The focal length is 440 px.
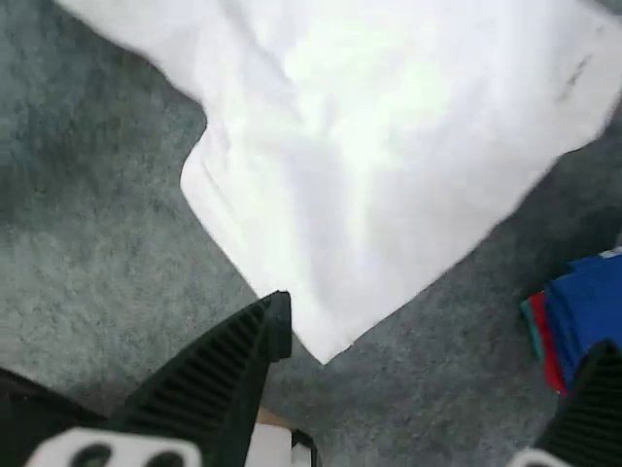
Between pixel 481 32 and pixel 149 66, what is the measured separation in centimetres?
16.7

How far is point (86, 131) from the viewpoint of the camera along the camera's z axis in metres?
0.23

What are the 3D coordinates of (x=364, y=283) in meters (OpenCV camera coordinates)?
(0.026, 0.029, 0.254)

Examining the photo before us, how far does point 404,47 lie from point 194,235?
5.84 inches

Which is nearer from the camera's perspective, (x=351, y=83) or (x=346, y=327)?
(x=351, y=83)

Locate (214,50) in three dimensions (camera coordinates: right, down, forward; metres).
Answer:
(-0.053, -0.091, 0.218)

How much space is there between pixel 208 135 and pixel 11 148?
0.10m

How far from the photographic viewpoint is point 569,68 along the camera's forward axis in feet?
0.74

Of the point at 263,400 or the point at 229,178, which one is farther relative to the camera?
the point at 263,400

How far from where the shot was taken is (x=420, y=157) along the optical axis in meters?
0.24

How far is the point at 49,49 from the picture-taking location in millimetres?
216

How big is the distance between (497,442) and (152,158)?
0.891 feet

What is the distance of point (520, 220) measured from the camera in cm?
24.7

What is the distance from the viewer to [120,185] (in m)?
0.23

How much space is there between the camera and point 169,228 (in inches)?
9.50

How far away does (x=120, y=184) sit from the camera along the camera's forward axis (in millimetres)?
235

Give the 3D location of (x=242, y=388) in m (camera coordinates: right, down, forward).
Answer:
(-0.017, 0.034, 0.095)

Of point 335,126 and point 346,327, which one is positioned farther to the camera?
point 346,327

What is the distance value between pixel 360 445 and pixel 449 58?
0.23 metres

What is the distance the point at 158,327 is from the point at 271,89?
0.489 feet

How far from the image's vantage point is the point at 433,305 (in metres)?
0.26
